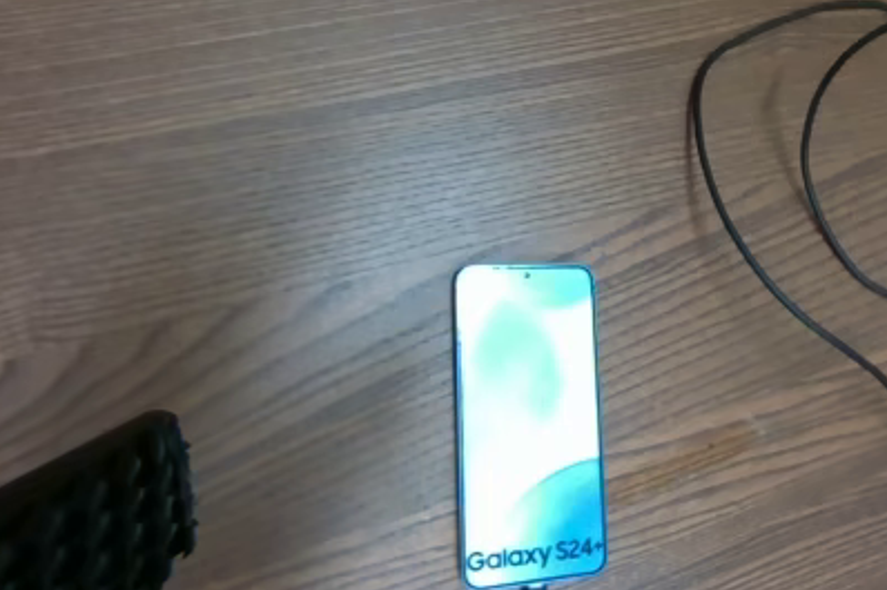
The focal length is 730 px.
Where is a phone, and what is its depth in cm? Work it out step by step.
Location: (524, 306)
Opposite edges: (457, 428), (598, 424)
Span in the image = sqrt((598 - 457)^2 + (428 - 424)^2) = 141 px
Real span ≈ 7.4 cm
Depth = focal length * real span / span in the image = 730 * 7.4 / 141 = 38.3 cm
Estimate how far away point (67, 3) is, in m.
0.350
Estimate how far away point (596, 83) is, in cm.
42.5
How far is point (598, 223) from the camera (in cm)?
41.0
